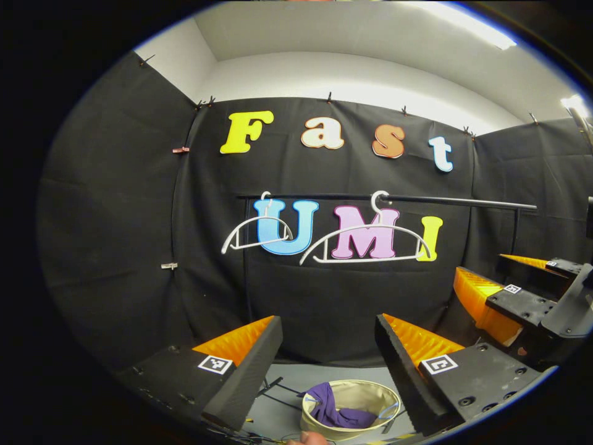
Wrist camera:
Prompt: For this image, determine the depth of the surface at <298, 178>. Use cm. Format: JSON
Response: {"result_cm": 102.9}

Prompt: I need the actual distance from the surface at <165, 209> to the surface at <370, 89>, not the on-screen one. Use cm. Format: JSON
Response: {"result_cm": 162.0}

Prompt: what depth is the surface at <466, 322> at
Use cm. Format: JSON
Response: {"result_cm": 82.0}

Prompt: The surface at <298, 277> and the surface at <438, 331>: distance (cm)? Format: JSON
Response: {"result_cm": 124.1}

Prompt: Please compute the straight-line distance between the surface at <298, 178> and the surface at <466, 322>. Use cm. Format: JSON
Response: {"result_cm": 157.6}

Prompt: Estimate the camera's range to the surface at <298, 277>. Use cm. Format: JSON
Response: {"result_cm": 104.0}

Prompt: distance from camera to the surface at <165, 209> (cm)? Format: JSON
Response: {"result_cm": 95.9}

Prompt: Compute the depth of the surface at <391, 309> in camera coordinates. Use cm. Format: JSON
Response: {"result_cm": 101.8}

